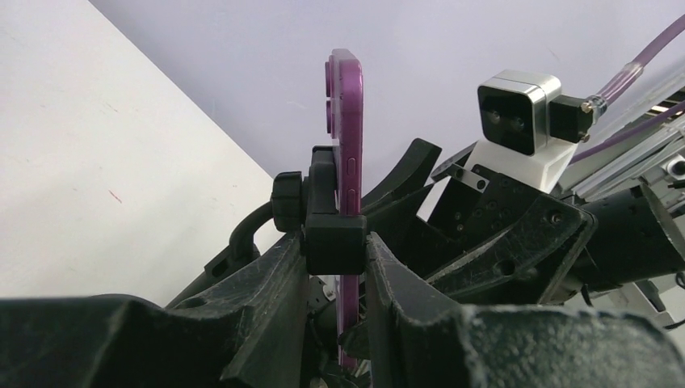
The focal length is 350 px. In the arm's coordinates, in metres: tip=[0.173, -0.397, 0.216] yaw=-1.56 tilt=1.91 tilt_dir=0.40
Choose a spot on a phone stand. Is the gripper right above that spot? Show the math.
Phone stand: pixel (321, 194)
Where the gripper would land: below the picture
Error right in the picture ≈ -0.017 m
Error up in the picture ≈ 0.002 m
Picture right, in the arm's axes = (cos(yaw), sin(yaw)) = (cos(-1.56), sin(-1.56)) = (0.011, -1.000)
Picture up, in the arm's axes = (-sin(yaw), cos(yaw)) = (1.000, 0.011)
Move = error right × picture right + error up × picture up = -0.017 × (0.011, -1.000) + 0.002 × (1.000, 0.011) = (0.002, 0.017) m
Goal = tip + move = (0.173, -0.397) + (0.002, 0.017) = (0.175, -0.380) m
Length of the move = √(0.002² + 0.017²) = 0.017 m
Lined up (within 0.02 m)? 0.017 < 0.02, so yes
